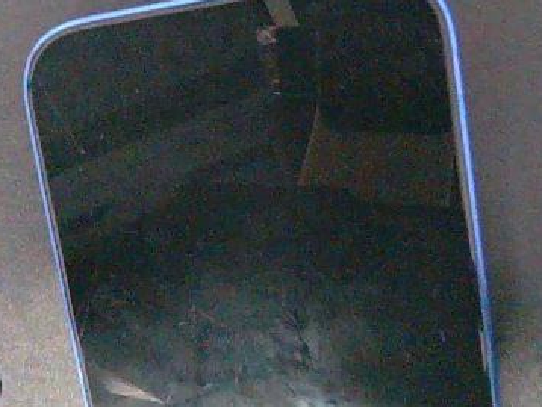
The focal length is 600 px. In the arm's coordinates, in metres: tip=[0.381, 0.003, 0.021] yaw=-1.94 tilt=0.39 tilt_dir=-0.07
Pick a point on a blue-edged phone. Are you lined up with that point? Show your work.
Blue-edged phone: pixel (265, 235)
Spot straight below the gripper: (269, 346)
Gap right in the image ≈ -0.001 m
Gap up in the image ≈ 0.019 m
Image right, in the arm's axes = (cos(yaw), sin(yaw)) = (cos(-1.94), sin(-1.94)) = (-0.361, -0.933)
Image up, in the arm's axes = (-sin(yaw), cos(yaw)) = (0.933, -0.361)
Move = gap right * image right + gap up * image up = -0.001 * (-0.361, -0.933) + 0.019 * (0.933, -0.361) = (0.018, -0.006) m
Goal = tip + move = (0.381, 0.003) + (0.018, -0.006) = (0.399, -0.003) m
Distance to move = sqrt(0.018^2 + (-0.006)^2) = 0.019 m
Lined up (within 0.02 m)? 0.019 < 0.02, so yes
